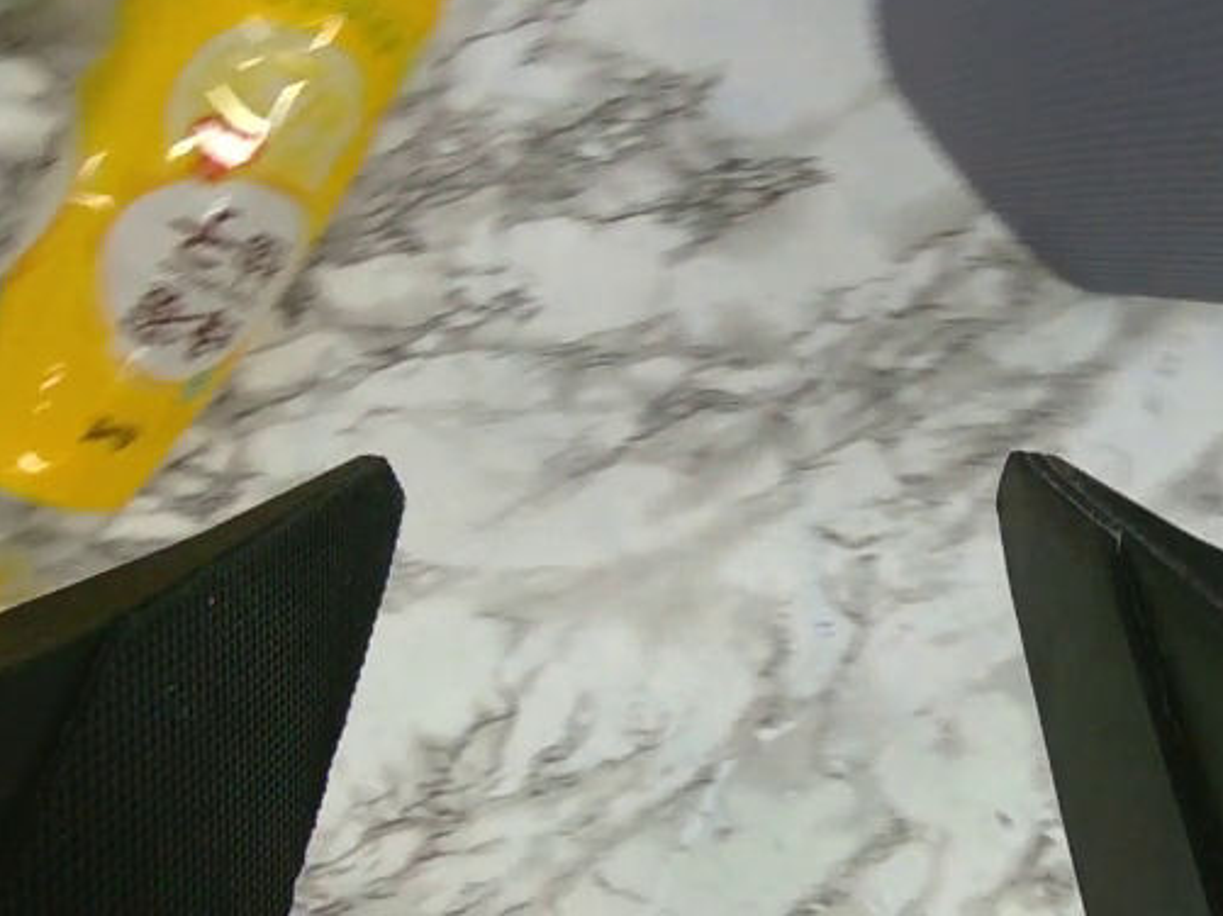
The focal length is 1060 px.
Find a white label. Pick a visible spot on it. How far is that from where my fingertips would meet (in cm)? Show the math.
Where the fingertips would meet: pixel (696, 476), depth ≈ 14.9 cm
White label: pixel (203, 257), depth ≈ 24.8 cm
Forward = object depth − fingertip depth = 24.8 − 14.9 = 9.9 cm
Right of the fingertips ≈ -12.1 cm
Down from the fingertips ≈ -3.9 cm
Distance = √(forward² + right² + down²) = √(9.9² + (-12.1)² + (-3.9)²) = 16.1 cm
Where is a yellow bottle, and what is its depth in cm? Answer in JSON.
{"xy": [283, 3], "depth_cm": 24.7}
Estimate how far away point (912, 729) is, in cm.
42.8
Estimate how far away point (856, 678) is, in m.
0.414
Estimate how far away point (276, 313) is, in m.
0.311
